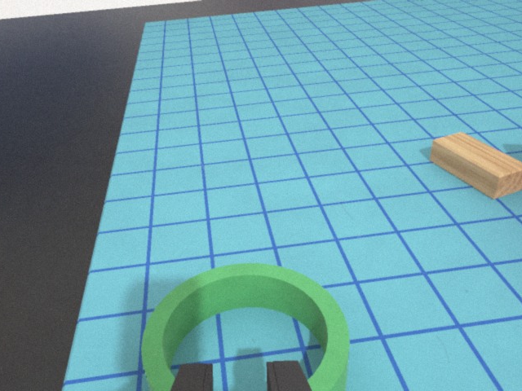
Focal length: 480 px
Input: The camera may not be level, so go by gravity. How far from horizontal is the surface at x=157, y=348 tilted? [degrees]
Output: 0 deg
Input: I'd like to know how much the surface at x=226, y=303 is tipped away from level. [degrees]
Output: 90 deg
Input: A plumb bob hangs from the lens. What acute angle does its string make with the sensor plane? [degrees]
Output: 33 deg
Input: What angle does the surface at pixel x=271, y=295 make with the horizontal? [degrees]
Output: 90 deg
